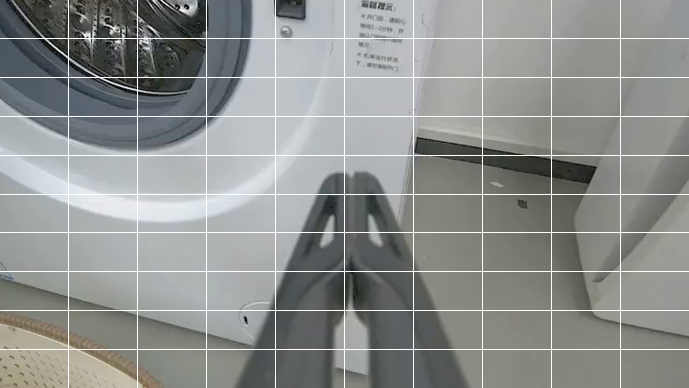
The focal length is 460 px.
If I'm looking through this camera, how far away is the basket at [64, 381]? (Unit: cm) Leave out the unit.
52.2
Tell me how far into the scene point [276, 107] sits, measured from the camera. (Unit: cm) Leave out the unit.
38.0
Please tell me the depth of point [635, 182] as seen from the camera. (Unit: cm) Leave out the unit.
60.3
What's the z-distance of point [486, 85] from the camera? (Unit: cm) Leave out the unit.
86.6
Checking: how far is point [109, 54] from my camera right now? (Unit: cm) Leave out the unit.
50.5
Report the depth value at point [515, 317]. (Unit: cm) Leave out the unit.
70.7
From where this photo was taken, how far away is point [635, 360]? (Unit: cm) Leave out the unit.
65.5
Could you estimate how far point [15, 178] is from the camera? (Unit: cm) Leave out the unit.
50.0
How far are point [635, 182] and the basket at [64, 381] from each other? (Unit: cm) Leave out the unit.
73.4
